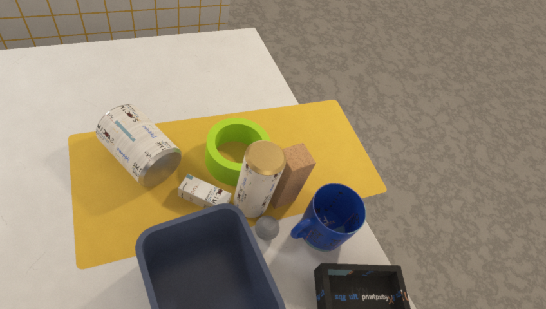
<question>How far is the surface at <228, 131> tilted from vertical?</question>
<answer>Approximately 0°.</answer>
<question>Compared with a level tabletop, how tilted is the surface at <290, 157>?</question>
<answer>Approximately 0°.</answer>
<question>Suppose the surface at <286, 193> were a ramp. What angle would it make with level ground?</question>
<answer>Approximately 90°.</answer>
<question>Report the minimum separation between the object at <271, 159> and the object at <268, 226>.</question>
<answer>Approximately 0.8 centimeters.</answer>
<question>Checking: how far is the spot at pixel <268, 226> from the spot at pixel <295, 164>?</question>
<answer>Approximately 9.9 centimeters.</answer>
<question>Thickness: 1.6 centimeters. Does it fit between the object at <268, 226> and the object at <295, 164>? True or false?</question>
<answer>True.</answer>
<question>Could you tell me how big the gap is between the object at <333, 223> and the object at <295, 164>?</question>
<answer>Approximately 2.3 centimeters.</answer>
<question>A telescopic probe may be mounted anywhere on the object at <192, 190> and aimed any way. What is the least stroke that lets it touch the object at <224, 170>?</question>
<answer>Approximately 2.4 centimeters.</answer>
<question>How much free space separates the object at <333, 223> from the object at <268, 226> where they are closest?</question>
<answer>Approximately 1.8 centimeters.</answer>
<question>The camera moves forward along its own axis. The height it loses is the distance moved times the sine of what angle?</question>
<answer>Approximately 53°.</answer>
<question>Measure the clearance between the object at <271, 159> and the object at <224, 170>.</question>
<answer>Approximately 0.6 centimeters.</answer>
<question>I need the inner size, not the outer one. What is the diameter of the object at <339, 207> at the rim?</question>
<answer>Approximately 7.5 centimeters.</answer>
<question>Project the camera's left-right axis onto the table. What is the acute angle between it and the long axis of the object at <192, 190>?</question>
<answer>Approximately 21°.</answer>
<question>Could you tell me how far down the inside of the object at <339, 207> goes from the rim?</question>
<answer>Approximately 7.3 centimeters.</answer>
